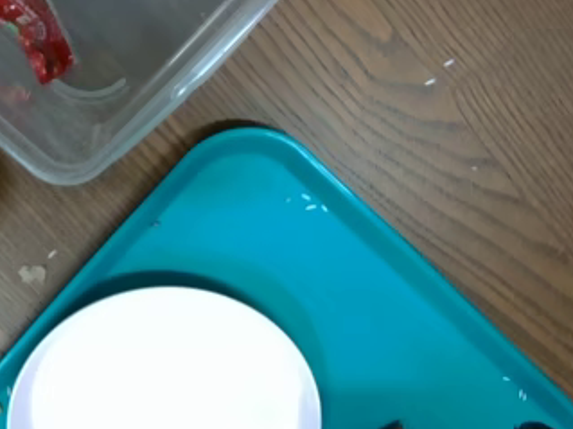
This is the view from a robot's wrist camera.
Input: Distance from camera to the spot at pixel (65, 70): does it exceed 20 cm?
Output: yes
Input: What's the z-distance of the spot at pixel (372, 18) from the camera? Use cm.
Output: 33.5 cm
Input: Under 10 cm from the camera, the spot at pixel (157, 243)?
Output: no
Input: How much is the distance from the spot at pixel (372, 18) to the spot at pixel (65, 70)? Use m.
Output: 0.169 m
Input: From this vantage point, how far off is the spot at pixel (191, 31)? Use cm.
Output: 31.1 cm
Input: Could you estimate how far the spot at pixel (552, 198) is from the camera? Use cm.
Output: 38.1 cm
